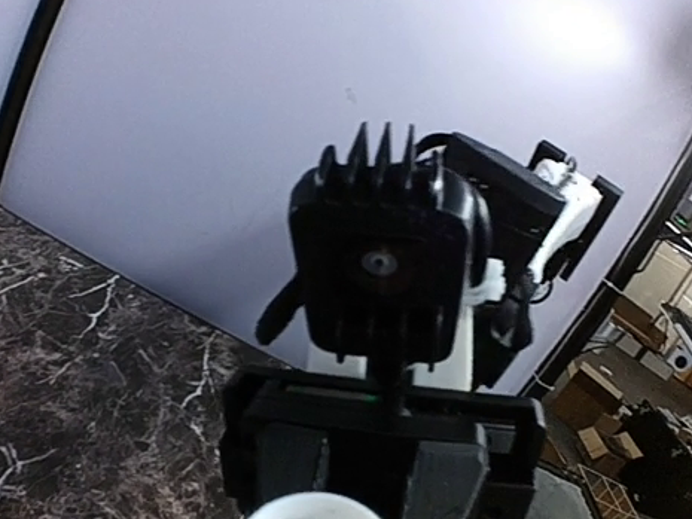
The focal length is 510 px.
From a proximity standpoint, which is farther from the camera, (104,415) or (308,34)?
(308,34)

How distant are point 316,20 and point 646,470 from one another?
3.38m

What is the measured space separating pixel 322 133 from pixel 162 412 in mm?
440

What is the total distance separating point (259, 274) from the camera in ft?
2.60

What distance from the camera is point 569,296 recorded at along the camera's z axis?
2.598 feet

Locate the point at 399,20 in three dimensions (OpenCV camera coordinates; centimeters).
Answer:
(8.0, -33.9, 67.1)

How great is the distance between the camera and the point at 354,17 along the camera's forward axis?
672 millimetres

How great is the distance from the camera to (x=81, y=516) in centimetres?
35.4

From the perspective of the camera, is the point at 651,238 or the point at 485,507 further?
the point at 651,238

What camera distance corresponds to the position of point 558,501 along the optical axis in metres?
0.80

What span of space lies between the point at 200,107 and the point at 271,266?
26.9 cm

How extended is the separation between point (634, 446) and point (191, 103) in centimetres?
347.6

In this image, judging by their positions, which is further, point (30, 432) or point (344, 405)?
point (30, 432)

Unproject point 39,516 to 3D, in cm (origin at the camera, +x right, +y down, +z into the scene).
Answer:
(-25.0, 21.0, 32.8)

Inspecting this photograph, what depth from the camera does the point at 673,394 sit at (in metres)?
4.10

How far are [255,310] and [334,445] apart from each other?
27.21 inches

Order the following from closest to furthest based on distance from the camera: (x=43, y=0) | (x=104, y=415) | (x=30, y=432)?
1. (x=30, y=432)
2. (x=104, y=415)
3. (x=43, y=0)

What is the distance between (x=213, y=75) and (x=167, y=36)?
9.7 cm

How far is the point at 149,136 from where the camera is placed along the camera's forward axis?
2.406 feet

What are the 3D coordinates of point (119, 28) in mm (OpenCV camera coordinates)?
(-340, -363, 682)

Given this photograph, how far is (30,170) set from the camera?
2.479 ft

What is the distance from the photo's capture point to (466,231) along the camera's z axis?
4.08 inches

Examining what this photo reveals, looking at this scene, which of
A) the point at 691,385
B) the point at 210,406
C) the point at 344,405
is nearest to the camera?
the point at 344,405
